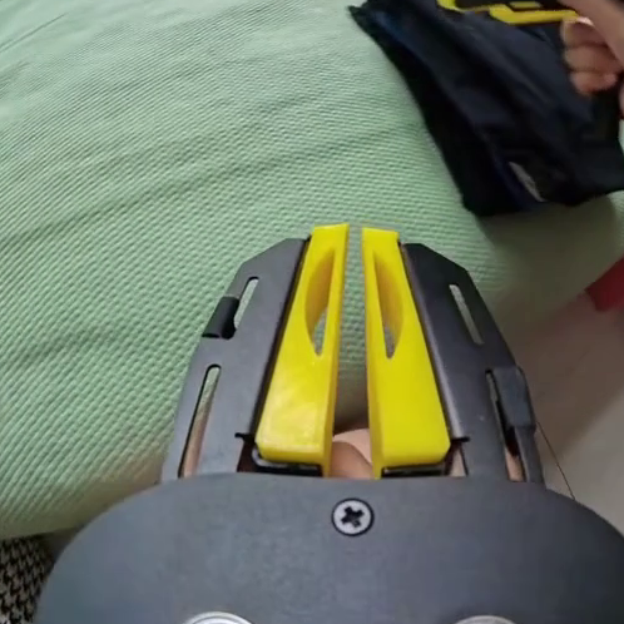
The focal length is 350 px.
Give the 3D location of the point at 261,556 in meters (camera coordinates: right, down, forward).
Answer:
(-0.009, 0.039, 0.049)

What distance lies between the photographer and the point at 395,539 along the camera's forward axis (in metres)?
0.049

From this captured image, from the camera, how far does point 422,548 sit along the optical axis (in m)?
0.048

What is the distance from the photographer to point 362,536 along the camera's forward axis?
0.164 ft

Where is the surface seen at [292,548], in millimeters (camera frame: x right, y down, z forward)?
(-4, 37, 50)

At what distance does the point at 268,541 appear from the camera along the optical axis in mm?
51

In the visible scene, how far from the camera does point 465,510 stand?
5.0 cm

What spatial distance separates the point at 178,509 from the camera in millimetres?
55

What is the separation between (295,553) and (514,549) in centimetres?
3.4

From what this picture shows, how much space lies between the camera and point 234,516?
5.4 cm

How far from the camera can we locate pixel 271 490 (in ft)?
0.185

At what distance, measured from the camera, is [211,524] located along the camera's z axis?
5.3 centimetres

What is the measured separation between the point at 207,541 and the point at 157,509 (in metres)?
0.011

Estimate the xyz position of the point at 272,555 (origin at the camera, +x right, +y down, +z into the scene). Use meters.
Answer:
(-0.007, 0.038, 0.049)
